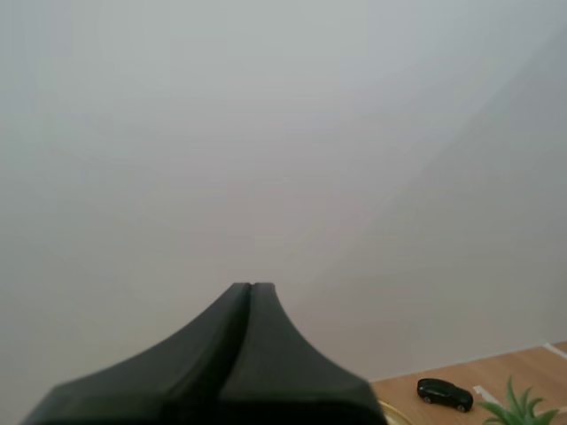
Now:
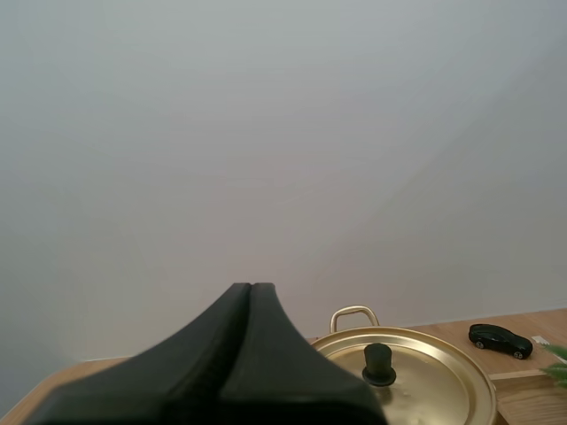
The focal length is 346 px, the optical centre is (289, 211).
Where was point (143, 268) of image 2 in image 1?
[94, 342]
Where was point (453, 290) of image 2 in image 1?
[401, 345]
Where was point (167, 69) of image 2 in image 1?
[122, 145]
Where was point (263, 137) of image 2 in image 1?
[216, 208]
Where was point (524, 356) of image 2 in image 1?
[466, 409]
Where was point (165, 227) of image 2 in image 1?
[117, 298]
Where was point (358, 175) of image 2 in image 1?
[307, 241]
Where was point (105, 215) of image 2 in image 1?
[53, 289]
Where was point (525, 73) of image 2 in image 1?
[448, 148]
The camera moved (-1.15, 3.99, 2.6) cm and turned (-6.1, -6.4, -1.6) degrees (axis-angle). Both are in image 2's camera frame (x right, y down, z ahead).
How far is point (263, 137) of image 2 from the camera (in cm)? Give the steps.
Match in image 1: (216, 208)
Lens distortion: small
Corrected for the turn = (216, 208) rotated by (6.1, 6.4, 1.6) degrees = (256, 170)
Disparity in y = 170 − 137 = 33 px
Pixels from centre = 170 − 211 = -41 px
Depth = (focal length × move down − pixels from centre × move ahead) / disparity = (346 × 3.99 − (-41) × 2.6) / 33 = (1380.54 − (-106.6)) / 33 = 1487.14 / 33 = 45.1 cm
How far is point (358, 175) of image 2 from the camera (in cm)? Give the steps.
Match in image 1: (307, 241)
Lens distortion: small
Corrected for the turn = (307, 241) rotated by (6.1, 6.4, 1.6) degrees = (346, 205)
Disparity in y = 205 − 175 = 30 px
Pixels from centre = 205 − 211 = -6 px
Depth = (focal length × move down − pixels from centre × move ahead) / disparity = (346 × 3.99 − (-6) × 2.6) / 30 = (1380.54 − (-15.6)) / 30 = 1396.14 / 30 = 46.5 cm
